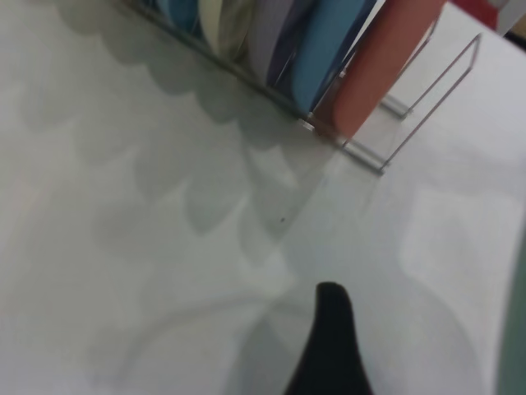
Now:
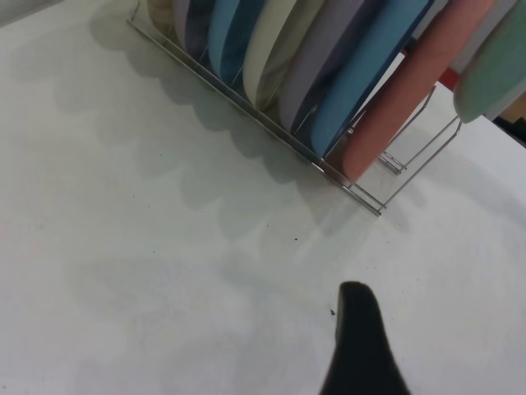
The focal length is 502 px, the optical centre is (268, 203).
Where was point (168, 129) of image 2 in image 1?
[115, 96]
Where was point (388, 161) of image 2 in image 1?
[390, 105]
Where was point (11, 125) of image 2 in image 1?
out of view
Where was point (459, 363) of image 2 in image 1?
[483, 344]
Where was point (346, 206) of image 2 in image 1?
[342, 167]
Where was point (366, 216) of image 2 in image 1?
[366, 177]
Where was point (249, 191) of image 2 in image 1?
[221, 163]
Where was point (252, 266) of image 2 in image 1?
[228, 258]
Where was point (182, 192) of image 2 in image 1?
[134, 175]
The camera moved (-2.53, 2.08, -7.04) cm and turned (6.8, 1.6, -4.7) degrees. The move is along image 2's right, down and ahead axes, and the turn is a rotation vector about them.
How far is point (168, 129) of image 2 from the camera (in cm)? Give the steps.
Same point in image 1: (115, 96)
Lens distortion: small
Corrected for the turn = (115, 96) rotated by (-6.8, -1.6, 4.7) degrees = (109, 144)
Disparity in x = 109 − 168 = -59 px
Pixels from centre = 109 − 268 = -159 px
Depth = (focal length × move right − pixels from centre × move ahead) ÷ disparity = (502 × (-2.53) − (-159) × (-7.04)) ÷ (-59) = (-1270.06 − 1119.36) ÷ (-59) = -2389.42 ÷ (-59) = 40.5 cm
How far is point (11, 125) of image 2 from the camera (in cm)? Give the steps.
Same point in image 1: out of view, so can't triangulate
Estimated depth ≈ 33.4 cm
